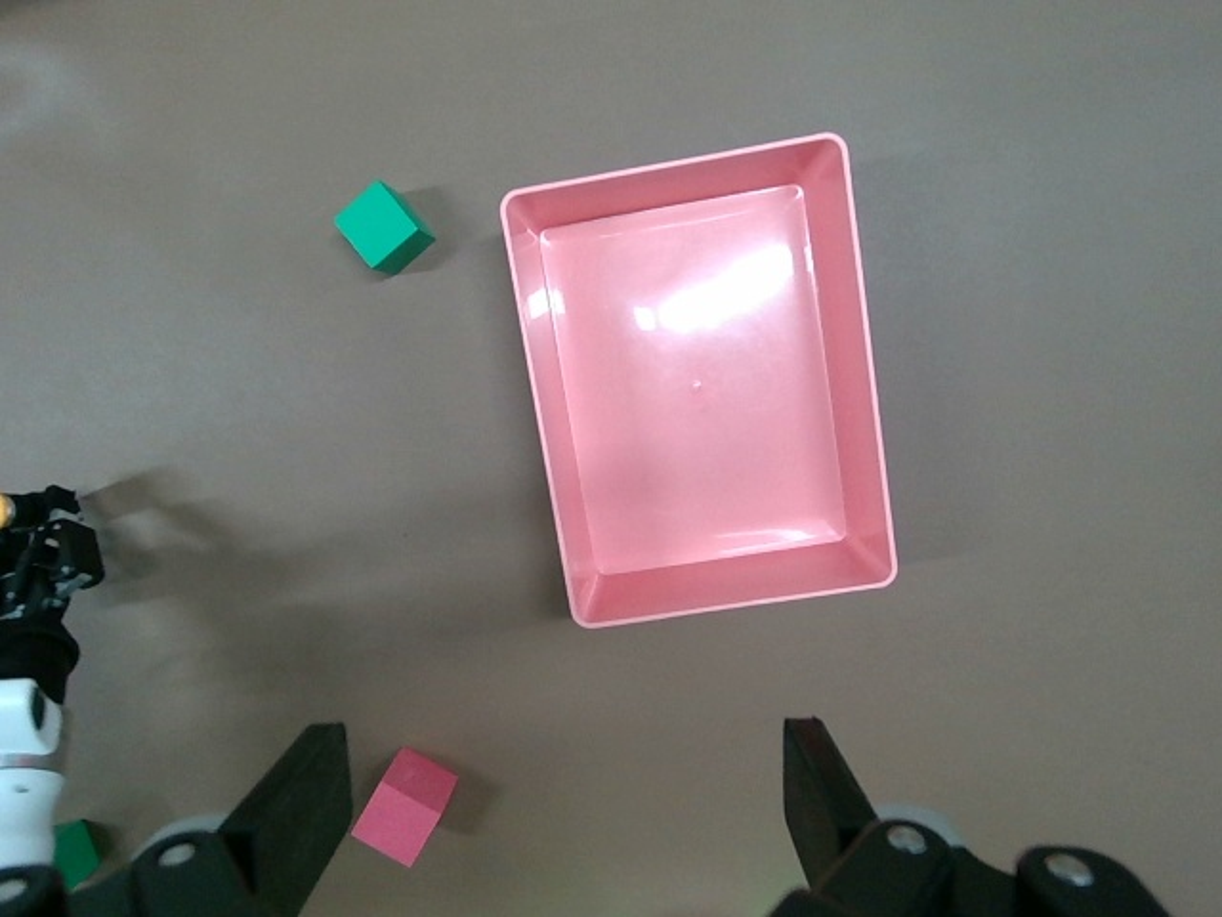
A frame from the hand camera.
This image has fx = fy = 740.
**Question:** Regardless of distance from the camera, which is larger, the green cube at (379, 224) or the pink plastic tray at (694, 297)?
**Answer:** the pink plastic tray

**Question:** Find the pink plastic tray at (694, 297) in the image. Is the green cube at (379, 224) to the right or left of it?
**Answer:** left

